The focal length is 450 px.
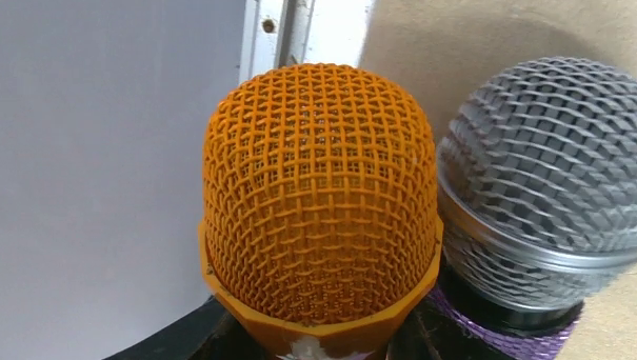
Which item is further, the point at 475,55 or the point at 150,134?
the point at 150,134

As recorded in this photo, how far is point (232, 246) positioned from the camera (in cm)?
8.5

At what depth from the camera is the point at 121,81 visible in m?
0.14

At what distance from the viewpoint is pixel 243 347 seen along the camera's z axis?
0.333 ft

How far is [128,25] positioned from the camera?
130mm

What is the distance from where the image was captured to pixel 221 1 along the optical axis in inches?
6.06

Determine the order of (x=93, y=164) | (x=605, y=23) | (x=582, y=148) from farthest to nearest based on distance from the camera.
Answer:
(x=93, y=164) > (x=605, y=23) > (x=582, y=148)

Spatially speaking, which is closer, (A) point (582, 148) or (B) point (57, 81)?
(A) point (582, 148)

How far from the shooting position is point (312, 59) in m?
0.16

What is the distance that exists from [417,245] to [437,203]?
0.01m

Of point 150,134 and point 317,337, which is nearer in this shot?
point 317,337

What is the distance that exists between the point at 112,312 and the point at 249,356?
11.6 centimetres

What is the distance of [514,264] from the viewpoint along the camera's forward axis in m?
0.09

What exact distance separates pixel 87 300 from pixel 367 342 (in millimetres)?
131

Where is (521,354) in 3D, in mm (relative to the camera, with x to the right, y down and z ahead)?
(48, 41, 102)

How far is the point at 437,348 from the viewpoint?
7.8 cm

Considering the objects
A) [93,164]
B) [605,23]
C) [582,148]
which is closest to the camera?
[582,148]

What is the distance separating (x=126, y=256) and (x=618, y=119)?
0.17m

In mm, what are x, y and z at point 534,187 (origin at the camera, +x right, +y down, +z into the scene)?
(41, 1, 82)

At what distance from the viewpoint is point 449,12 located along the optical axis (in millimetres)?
114

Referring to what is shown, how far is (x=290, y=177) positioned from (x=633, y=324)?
135 millimetres

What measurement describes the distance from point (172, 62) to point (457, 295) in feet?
0.37

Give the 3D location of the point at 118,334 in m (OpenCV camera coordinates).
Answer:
(-0.091, 0.071, 0.210)
